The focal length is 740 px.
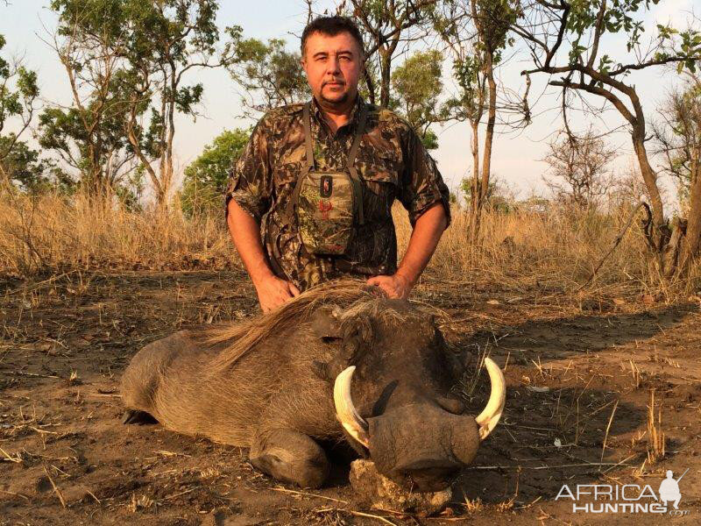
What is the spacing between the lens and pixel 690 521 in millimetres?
2496

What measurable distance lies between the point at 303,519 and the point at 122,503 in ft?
2.16

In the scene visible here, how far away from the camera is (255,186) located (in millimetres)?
3883

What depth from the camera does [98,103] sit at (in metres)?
19.7

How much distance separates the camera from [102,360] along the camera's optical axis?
15.0 feet

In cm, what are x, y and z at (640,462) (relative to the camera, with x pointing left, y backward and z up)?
(-120, -306, -83)

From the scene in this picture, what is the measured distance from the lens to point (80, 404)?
3.78 metres

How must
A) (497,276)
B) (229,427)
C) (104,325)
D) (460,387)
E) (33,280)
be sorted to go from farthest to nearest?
(497,276)
(33,280)
(104,325)
(460,387)
(229,427)

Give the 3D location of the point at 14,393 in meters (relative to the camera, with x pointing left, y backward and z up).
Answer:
(1.77, -3.88, -0.68)

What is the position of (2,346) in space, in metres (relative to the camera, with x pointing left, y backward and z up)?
(2.15, -4.57, -0.52)

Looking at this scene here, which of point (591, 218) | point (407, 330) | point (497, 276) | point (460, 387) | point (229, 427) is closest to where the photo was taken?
point (407, 330)

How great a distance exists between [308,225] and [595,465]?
1.70 metres

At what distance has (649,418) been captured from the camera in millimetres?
3410

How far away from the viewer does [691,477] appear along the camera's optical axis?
113 inches

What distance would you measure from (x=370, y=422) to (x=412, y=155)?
2.01 metres

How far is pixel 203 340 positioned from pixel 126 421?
53cm

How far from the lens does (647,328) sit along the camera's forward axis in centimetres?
585

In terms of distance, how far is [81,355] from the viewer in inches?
182

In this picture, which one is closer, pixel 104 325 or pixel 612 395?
pixel 612 395

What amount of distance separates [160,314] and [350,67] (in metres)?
2.78

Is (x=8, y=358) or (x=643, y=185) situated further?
(x=643, y=185)

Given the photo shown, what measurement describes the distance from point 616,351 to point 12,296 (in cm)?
450

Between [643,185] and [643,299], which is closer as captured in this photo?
[643,299]
